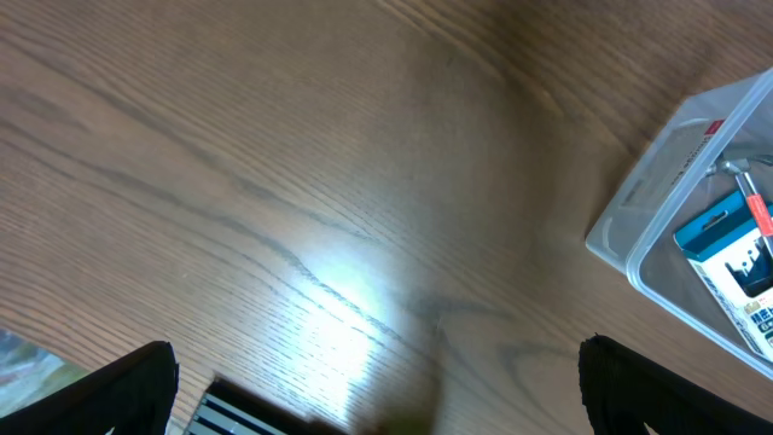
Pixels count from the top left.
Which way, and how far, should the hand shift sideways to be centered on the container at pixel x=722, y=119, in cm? right by 23.0 centimetres
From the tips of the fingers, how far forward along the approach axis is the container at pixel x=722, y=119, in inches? 7.9 inches
